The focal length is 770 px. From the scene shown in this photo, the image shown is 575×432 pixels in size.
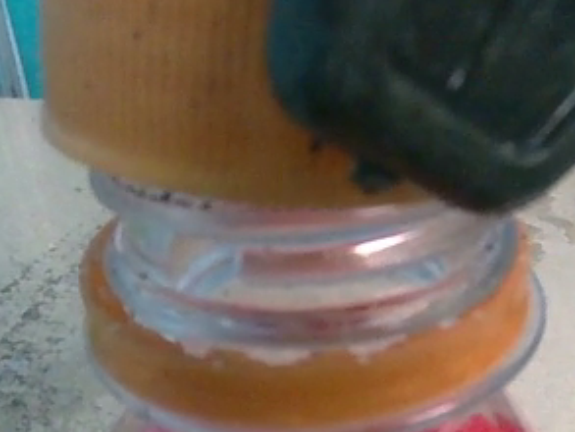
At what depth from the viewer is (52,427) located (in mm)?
339

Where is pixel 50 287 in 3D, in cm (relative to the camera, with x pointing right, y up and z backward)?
(-13.7, -4.2, -44.7)

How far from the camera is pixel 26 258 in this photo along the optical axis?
1.565 feet

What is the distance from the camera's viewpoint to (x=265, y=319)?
6.6 cm

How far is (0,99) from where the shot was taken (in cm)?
76.3

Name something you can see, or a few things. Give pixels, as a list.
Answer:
- orange cap (167,52)

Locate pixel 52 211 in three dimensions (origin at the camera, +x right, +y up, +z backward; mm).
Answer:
(-161, 3, -535)

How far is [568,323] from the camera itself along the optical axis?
0.39m

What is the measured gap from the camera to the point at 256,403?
0.215 ft

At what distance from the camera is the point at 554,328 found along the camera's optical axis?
382mm

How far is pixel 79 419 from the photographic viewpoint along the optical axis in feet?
1.12
